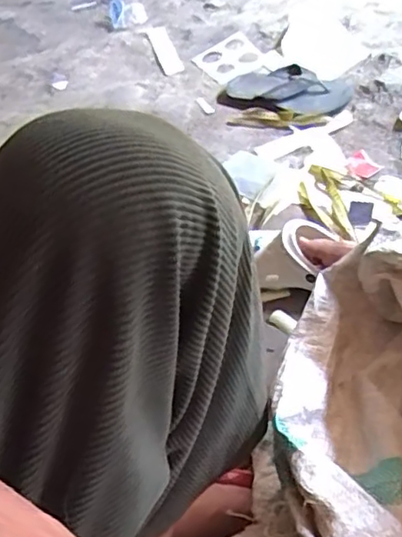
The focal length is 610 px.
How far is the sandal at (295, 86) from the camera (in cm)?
127.1
